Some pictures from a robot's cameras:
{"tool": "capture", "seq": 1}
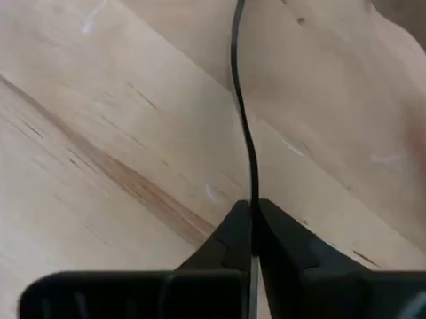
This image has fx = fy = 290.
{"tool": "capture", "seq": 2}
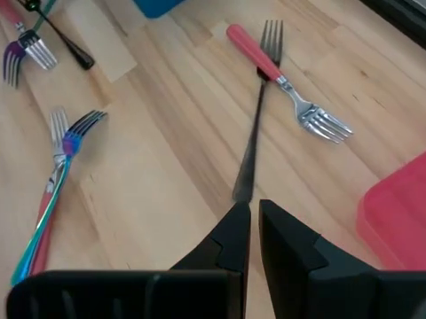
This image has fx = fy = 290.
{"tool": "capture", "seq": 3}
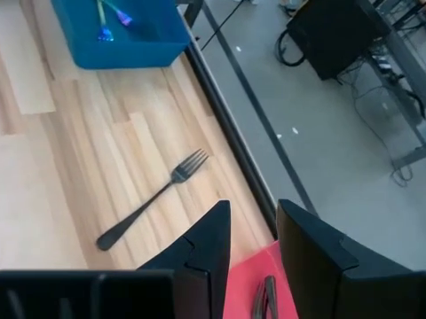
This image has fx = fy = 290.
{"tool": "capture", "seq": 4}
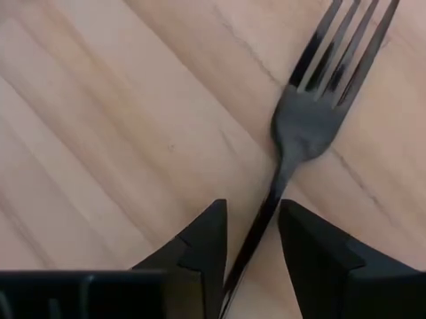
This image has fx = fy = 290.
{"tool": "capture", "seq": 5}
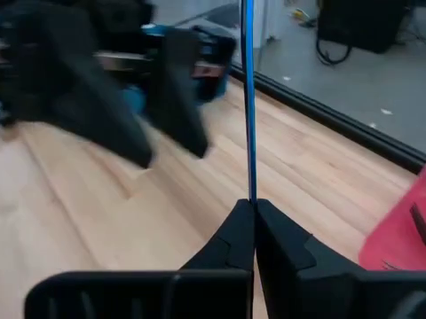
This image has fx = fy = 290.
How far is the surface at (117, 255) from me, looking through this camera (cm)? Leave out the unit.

35

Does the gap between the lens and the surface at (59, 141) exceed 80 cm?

no

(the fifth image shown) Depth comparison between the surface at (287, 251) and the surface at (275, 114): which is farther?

surface at (275, 114)

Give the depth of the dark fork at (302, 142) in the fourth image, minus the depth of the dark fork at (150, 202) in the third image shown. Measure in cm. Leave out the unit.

-32

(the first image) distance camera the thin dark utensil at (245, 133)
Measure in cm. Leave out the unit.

10

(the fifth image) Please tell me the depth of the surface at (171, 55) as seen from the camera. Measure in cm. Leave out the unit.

16

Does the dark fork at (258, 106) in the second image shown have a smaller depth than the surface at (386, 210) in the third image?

yes

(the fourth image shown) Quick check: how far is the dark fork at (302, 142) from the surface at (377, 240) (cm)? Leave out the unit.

4

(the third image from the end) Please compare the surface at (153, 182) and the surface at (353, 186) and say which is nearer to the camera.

surface at (153, 182)

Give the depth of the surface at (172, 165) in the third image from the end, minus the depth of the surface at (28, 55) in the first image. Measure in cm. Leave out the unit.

35

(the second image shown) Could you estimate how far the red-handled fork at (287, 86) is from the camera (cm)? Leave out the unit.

30

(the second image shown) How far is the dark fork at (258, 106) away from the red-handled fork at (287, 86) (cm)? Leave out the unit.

4

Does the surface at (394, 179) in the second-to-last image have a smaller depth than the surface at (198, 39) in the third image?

yes

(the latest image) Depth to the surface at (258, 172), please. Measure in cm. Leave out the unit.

42

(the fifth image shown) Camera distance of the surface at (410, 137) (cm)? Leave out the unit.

154

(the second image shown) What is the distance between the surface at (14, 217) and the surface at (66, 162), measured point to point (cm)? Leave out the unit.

9

